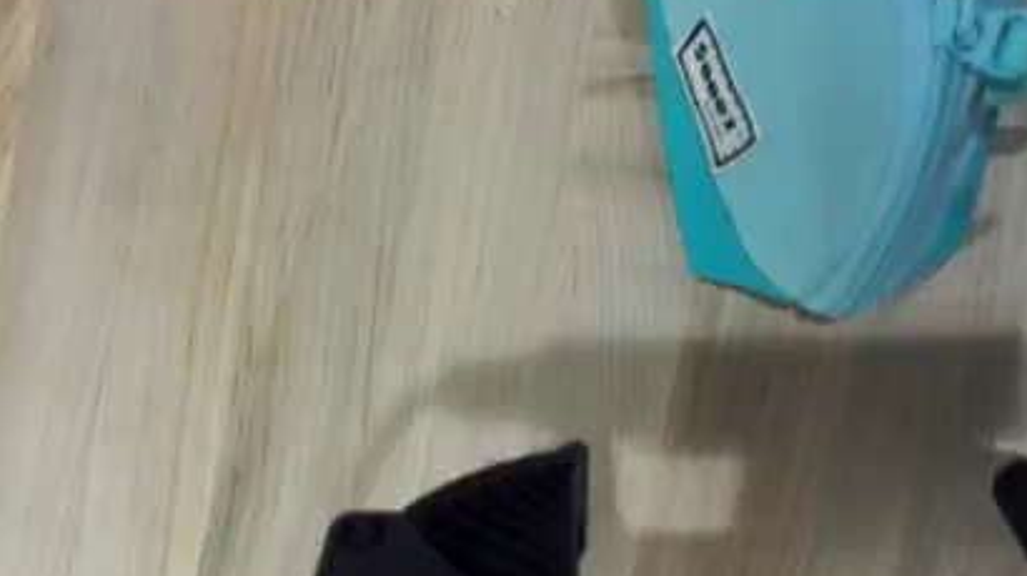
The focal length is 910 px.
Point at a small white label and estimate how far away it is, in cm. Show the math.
Location: (715, 86)
Opposite edges: (694, 29), (738, 157)
Apparent size = √((738 − 694)² + (157 − 29)²) = 135 px
Real size ≈ 3.4 cm
Distance = focal length × real size / apparent size = 910 × 3.4 / 135 = 22.9 cm
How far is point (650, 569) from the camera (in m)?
0.272
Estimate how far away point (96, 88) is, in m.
0.296
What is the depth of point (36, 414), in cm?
30.2
